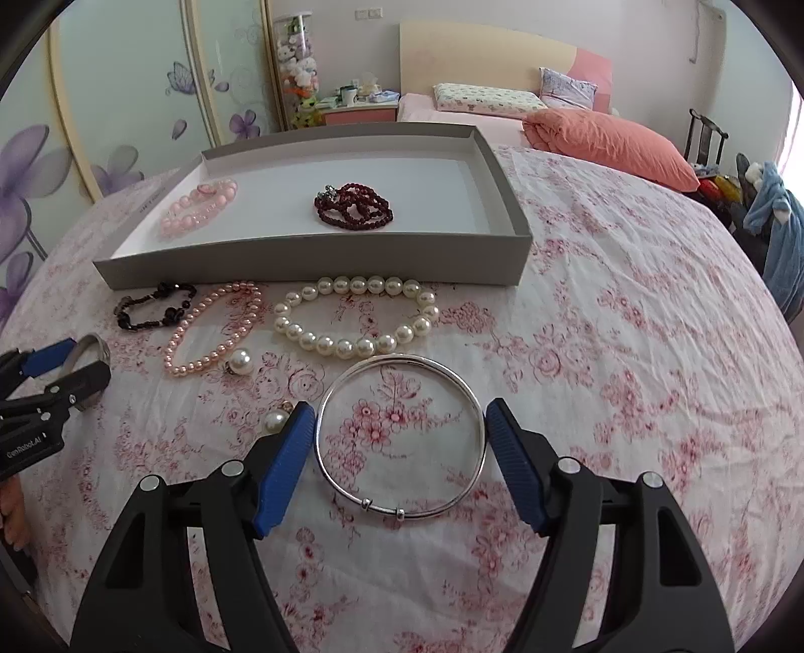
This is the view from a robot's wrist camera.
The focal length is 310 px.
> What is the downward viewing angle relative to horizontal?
~53 degrees
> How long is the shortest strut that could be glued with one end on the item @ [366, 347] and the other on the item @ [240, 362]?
~19 mm
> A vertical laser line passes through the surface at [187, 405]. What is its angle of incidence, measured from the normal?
~0 degrees
